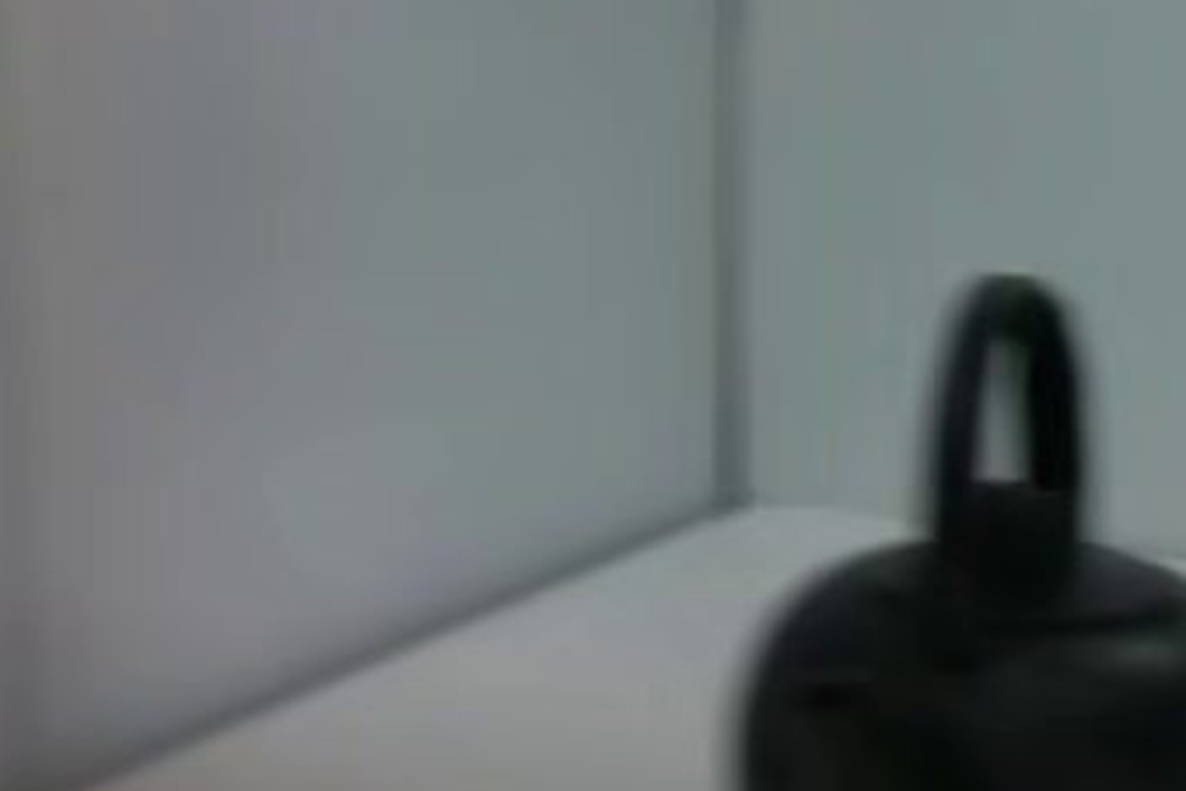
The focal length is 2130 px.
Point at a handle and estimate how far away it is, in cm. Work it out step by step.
Pixel: (1009, 537)
Edge pixels: (1005, 278), (1005, 600)
Span in pixels = 600 − 278 = 322 px
Real span ≈ 7.2 cm
Distance from the camera = focal length × real span ÷ span in pixels = 2130 × 7.2 ÷ 322 = 47.6 cm
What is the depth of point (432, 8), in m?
0.728
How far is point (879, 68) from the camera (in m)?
0.884
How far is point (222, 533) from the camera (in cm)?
65.7
